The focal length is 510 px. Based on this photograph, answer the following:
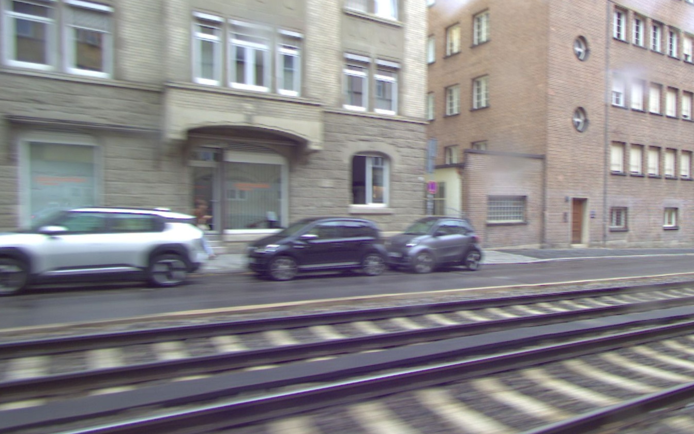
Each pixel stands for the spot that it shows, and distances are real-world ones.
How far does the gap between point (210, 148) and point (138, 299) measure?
8496mm

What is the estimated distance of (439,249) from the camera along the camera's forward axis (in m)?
14.2

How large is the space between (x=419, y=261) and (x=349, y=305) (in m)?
6.12

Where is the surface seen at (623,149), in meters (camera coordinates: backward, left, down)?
(-25.57, -14.69, -3.45)

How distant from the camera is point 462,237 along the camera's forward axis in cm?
1461

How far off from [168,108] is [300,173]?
448cm

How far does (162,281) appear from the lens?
35.8ft

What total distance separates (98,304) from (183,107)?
629 centimetres

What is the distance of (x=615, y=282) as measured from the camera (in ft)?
35.1

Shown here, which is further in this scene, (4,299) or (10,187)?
(10,187)

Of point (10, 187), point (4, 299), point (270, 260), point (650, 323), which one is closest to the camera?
point (650, 323)

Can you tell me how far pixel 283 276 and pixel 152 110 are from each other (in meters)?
6.56

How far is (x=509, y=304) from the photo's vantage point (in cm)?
887

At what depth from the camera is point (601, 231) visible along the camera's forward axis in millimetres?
24849

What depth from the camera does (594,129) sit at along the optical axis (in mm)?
24427

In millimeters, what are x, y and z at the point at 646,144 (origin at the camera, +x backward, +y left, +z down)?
(-27027, -16908, -3965)

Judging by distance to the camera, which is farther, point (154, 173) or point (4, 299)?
point (154, 173)

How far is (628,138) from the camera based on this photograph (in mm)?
25725

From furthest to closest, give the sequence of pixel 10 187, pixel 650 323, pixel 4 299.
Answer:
pixel 10 187
pixel 4 299
pixel 650 323

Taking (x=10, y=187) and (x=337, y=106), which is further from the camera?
(x=337, y=106)

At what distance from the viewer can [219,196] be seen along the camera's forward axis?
16.3 metres

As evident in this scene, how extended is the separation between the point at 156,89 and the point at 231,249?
4.89 m

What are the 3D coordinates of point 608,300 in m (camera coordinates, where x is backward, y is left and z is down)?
(-9.56, -5.19, 1.60)
